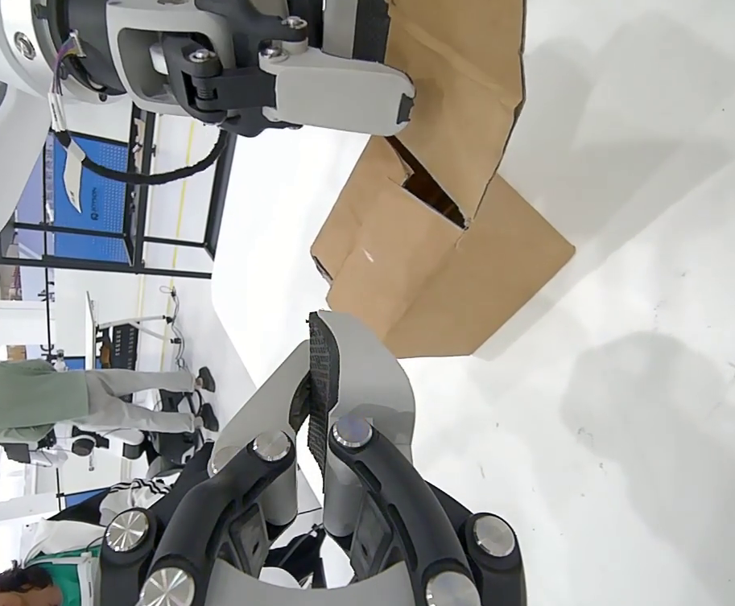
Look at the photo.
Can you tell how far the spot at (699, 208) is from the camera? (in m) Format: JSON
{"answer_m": 0.159}
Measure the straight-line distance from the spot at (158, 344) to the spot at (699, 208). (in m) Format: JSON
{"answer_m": 3.769}
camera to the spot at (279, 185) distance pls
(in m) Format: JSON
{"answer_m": 0.458}
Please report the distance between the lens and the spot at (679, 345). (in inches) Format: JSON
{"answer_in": 6.3}
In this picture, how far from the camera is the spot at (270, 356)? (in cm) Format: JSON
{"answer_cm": 46.0}
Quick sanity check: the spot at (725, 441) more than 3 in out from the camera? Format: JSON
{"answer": true}
